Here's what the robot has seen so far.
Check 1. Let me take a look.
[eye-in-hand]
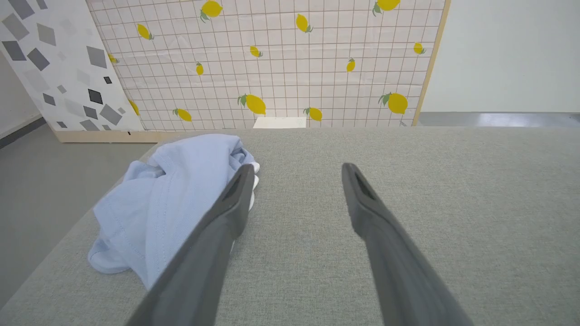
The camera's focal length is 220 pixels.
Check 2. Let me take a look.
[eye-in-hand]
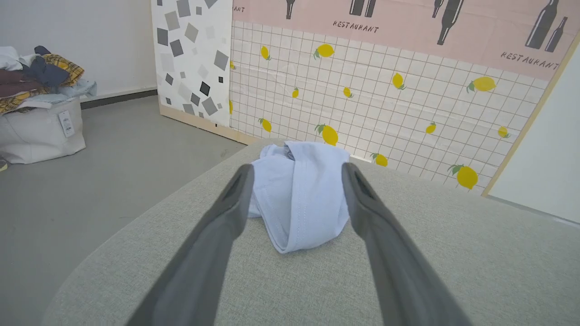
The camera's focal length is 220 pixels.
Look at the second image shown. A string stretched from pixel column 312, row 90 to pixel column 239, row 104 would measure 16.7 inches.
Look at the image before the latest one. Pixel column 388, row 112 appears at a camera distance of 36.7 inches.
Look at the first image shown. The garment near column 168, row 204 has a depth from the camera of 8.4 inches.
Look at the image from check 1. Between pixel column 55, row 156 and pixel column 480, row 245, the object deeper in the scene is pixel column 55, row 156.
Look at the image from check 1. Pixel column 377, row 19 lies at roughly 29.2 inches from the camera.
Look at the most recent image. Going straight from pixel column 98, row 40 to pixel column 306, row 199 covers 71.8 inches.
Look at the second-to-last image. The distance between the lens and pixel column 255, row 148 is 15.9 inches.
